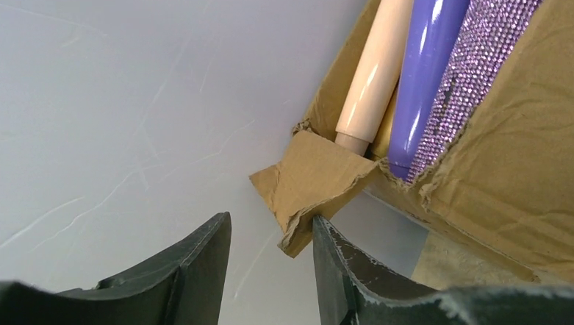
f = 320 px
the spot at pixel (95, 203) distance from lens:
200 mm.
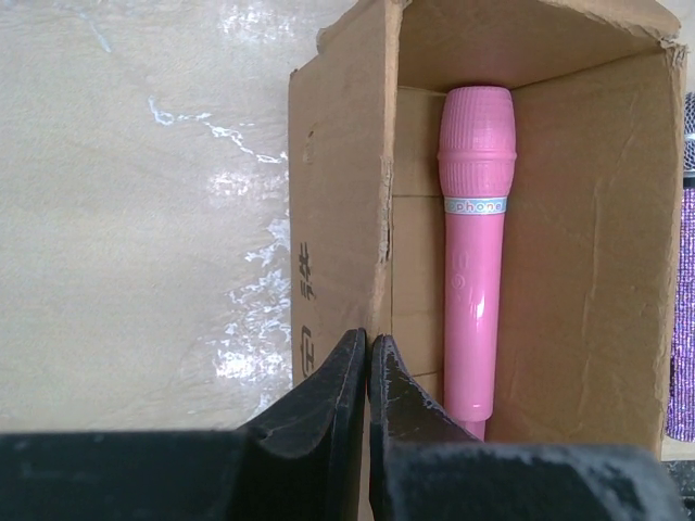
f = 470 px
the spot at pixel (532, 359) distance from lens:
268 mm.
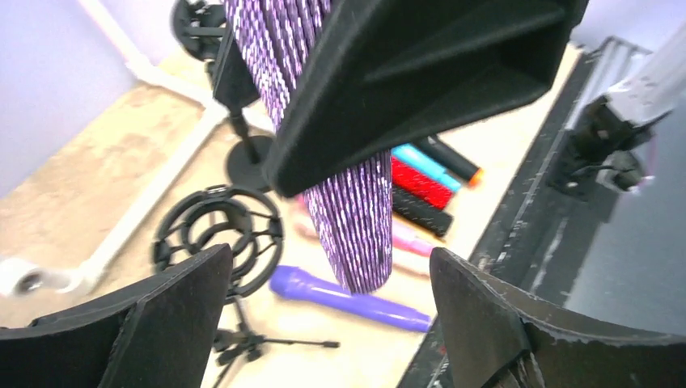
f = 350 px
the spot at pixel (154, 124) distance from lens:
649 mm.
